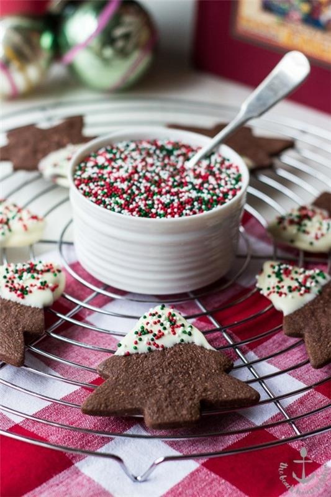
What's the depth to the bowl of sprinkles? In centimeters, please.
approximately 44.3 cm
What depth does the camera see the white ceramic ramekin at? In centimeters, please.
approximately 43.4 cm
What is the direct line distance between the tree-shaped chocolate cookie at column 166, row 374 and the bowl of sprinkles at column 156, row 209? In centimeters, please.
approximately 8.2 cm
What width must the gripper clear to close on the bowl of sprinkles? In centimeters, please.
approximately 8.2 cm
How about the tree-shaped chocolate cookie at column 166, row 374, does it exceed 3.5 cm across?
yes
